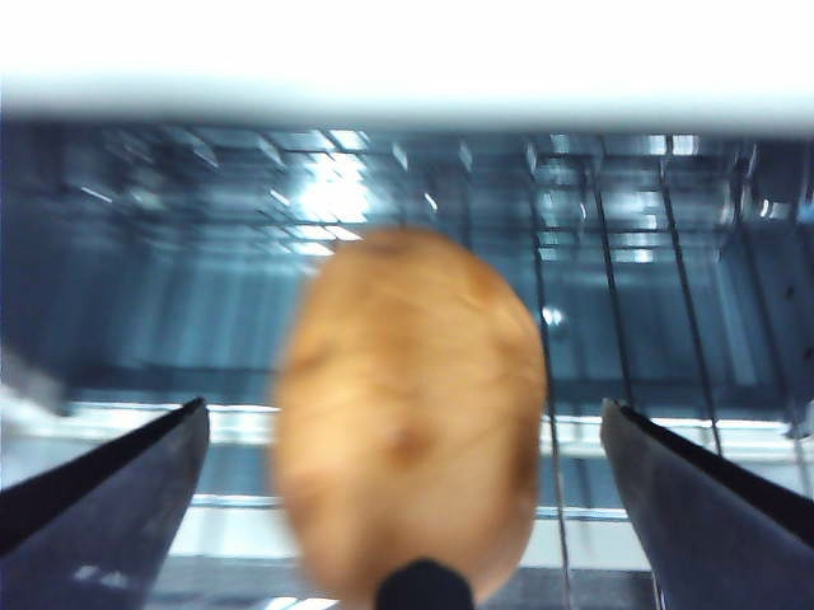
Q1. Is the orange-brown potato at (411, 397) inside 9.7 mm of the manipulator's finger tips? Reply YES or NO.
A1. NO

